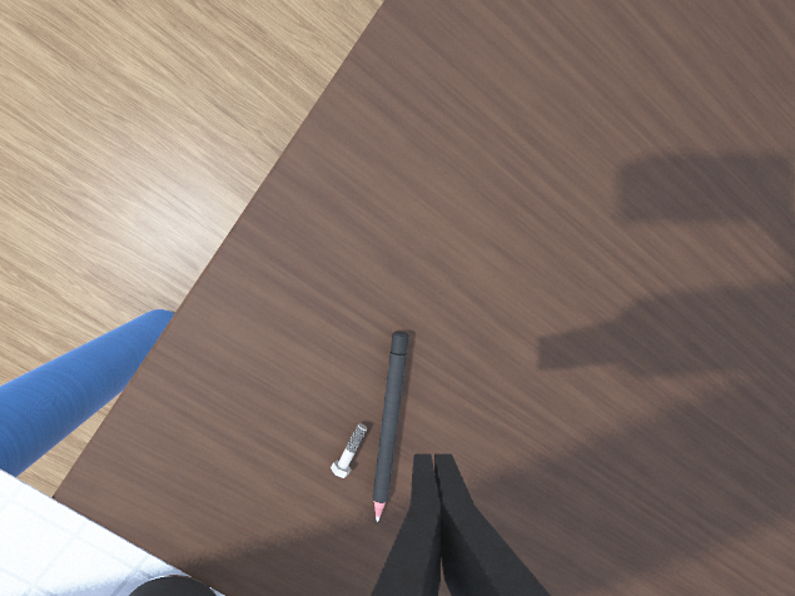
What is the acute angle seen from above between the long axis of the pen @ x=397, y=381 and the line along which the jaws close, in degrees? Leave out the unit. 82
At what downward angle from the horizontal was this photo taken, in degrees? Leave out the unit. 77
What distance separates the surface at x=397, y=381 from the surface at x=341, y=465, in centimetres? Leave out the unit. 5.7
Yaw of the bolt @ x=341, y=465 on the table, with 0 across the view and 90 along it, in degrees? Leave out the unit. 63
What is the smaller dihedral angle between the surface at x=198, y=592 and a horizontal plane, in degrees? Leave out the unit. 90
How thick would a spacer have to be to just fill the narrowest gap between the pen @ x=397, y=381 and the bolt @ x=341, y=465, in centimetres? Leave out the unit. 0.8
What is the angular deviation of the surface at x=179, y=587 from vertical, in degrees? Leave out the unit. 0
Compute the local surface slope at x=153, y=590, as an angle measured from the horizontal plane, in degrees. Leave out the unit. 90
